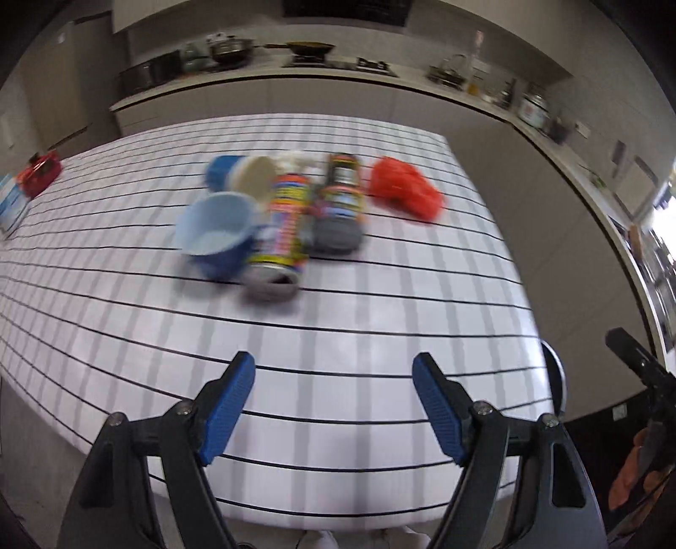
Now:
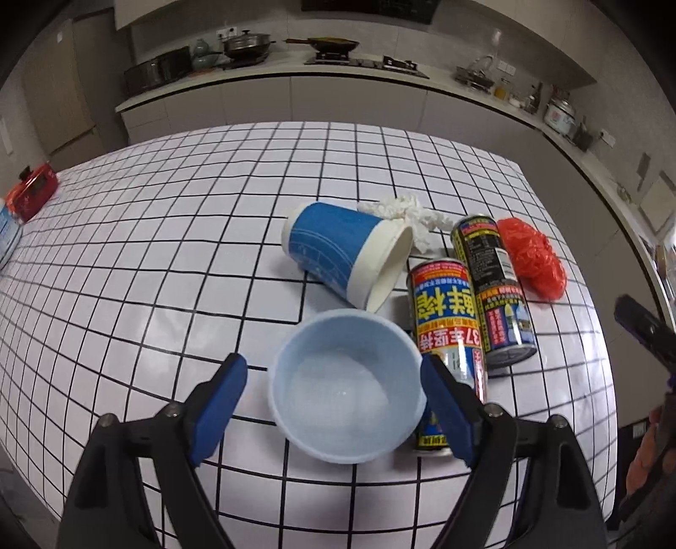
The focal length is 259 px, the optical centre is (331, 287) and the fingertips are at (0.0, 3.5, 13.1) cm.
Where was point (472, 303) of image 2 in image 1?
[303, 194]
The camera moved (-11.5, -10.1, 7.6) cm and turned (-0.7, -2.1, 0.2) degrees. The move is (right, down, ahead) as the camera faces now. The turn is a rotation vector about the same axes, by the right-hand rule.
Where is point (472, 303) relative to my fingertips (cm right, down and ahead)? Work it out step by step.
In image 1: (303, 194)
Lens distortion: too large to triangulate
Depth by eye: about 15.8 cm
Right of the camera: about 9.6 cm
Down from the camera: about 1.1 cm
Offset = (right, down, depth) - fingertips = (9.6, 1.1, 15.8) - (0.0, 3.5, 13.1) = (9.6, -2.4, 2.7) cm
Is that point where the fingertips would close? no
